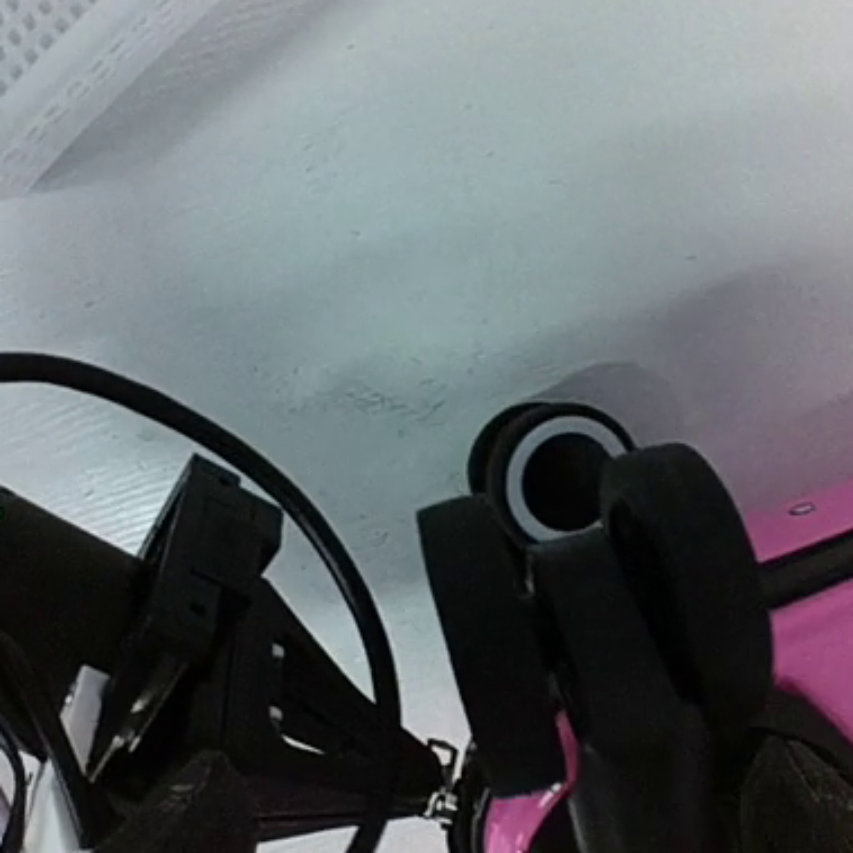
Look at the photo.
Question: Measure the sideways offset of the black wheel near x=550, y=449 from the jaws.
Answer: 0.7 inches right.

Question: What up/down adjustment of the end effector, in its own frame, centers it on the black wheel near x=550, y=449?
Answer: 1.9 inches down.

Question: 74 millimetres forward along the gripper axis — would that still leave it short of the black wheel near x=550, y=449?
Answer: Yes.

